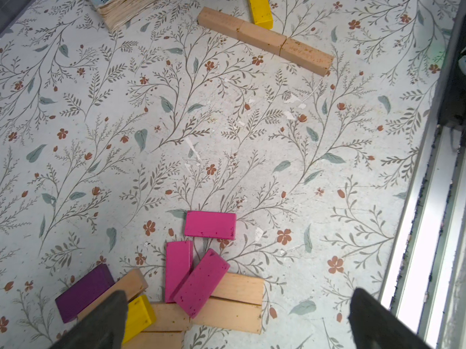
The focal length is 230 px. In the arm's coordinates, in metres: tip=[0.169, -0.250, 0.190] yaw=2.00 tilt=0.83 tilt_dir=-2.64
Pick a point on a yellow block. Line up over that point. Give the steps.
Yellow block: at (260, 7)
Where the gripper would land: (249, 277)
Offset right in the picture ≈ 0.029 m
Offset up in the picture ≈ 0.373 m
Picture right, in the arm's axes = (cos(yaw), sin(yaw)) = (cos(2.00), sin(2.00)) = (-0.416, 0.909)
Picture up, in the arm's axes = (-sin(yaw), cos(yaw)) = (-0.909, -0.416)
Move = offset right × picture right + offset up × picture up = 0.029 × (-0.416, 0.909) + 0.373 × (-0.909, -0.416) = (-0.351, -0.129) m
New position = tip + move = (0.169, -0.250) + (-0.351, -0.129) = (-0.182, -0.379) m
Distance to move = √((-0.351)² + (-0.129)²) = 0.374 m
Lined up before the move (within 0.02 m)? 0.374 ≥ 0.02, so no
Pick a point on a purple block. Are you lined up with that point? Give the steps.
Purple block: at (72, 301)
Where the gripper would land: (249, 277)
Offset right in the picture ≈ -0.201 m
Offset up in the picture ≈ -0.023 m
Picture right, in the arm's axes = (cos(yaw), sin(yaw)) = (cos(2.00), sin(2.00)) = (-0.416, 0.909)
Picture up, in the arm's axes = (-sin(yaw), cos(yaw)) = (-0.909, -0.416)
Move = offset right × picture right + offset up × picture up = -0.201 × (-0.416, 0.909) + (-0.023) × (-0.909, -0.416) = (0.105, -0.173) m
New position = tip + move = (0.169, -0.250) + (0.105, -0.173) = (0.274, -0.423) m
Distance to move = √(0.105² + (-0.173)²) = 0.202 m
Lined up (within 0.02 m)? 0.202 ≥ 0.02, so no
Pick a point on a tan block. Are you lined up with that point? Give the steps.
Tan block: at (298, 53)
Where the gripper would land: (249, 277)
Offset right in the picture ≈ 0.079 m
Offset up in the picture ≈ 0.282 m
Picture right, in the arm's axes = (cos(yaw), sin(yaw)) = (cos(2.00), sin(2.00)) = (-0.416, 0.909)
Picture up, in the arm's axes = (-sin(yaw), cos(yaw)) = (-0.909, -0.416)
Move = offset right × picture right + offset up × picture up = 0.079 × (-0.416, 0.909) + 0.282 × (-0.909, -0.416) = (-0.289, -0.046) m
New position = tip + move = (0.169, -0.250) + (-0.289, -0.046) = (-0.120, -0.296) m
Distance to move = √((-0.289)² + (-0.046)²) = 0.293 m
Lined up (within 0.02 m)? 0.293 ≥ 0.02, so no
